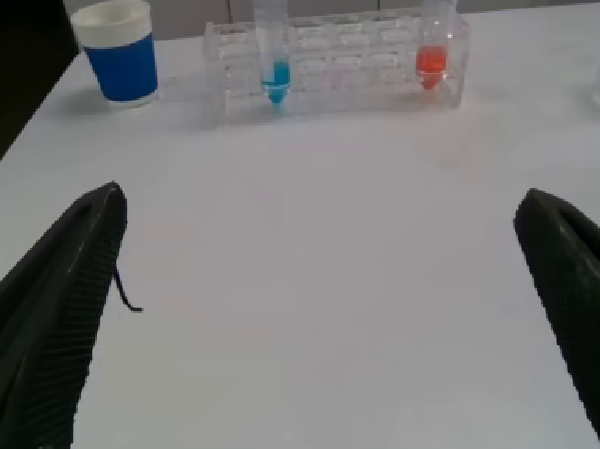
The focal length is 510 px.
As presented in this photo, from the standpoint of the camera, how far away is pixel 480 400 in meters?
0.268

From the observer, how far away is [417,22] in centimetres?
50.6

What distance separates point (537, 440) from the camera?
0.252 m

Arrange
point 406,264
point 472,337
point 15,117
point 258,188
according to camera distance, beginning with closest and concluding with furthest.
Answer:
1. point 472,337
2. point 406,264
3. point 258,188
4. point 15,117

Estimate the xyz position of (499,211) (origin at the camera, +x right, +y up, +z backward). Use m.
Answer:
(0.144, 0.010, -0.378)

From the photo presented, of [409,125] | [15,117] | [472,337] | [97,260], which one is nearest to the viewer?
[97,260]

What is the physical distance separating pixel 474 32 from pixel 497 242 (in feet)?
1.246

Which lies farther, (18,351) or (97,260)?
(97,260)

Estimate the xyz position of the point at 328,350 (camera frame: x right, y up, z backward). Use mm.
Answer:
(16, -72, -295)

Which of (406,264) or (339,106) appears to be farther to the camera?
(339,106)

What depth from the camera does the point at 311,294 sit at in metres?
0.326

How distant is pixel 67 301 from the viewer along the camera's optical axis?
85 mm

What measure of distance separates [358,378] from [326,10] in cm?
127.9

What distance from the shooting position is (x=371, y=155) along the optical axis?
17.32 inches

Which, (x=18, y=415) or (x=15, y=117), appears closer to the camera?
(x=18, y=415)

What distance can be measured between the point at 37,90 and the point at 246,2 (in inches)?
62.50

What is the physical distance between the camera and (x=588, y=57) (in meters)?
0.560

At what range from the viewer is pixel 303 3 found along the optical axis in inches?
53.36

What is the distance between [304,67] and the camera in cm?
47.1

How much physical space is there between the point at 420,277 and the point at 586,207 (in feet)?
0.471

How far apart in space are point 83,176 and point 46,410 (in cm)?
40.1

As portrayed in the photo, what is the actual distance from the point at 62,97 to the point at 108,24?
0.446 feet

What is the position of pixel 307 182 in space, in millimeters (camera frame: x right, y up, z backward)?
(6, 34, -414)
